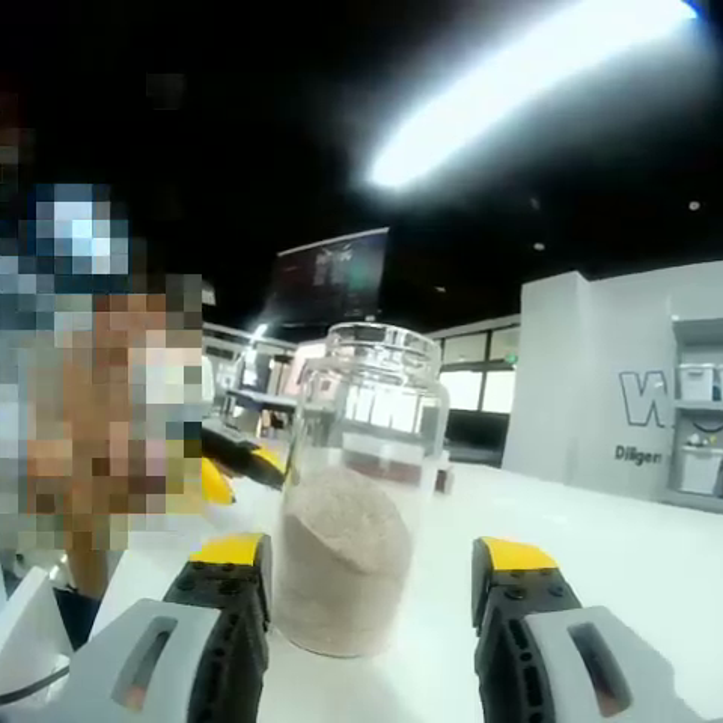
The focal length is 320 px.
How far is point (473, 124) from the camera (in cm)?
125.0
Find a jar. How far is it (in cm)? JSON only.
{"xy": [372, 402], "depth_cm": 12.2}
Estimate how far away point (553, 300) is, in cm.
262.3
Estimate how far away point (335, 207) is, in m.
2.595
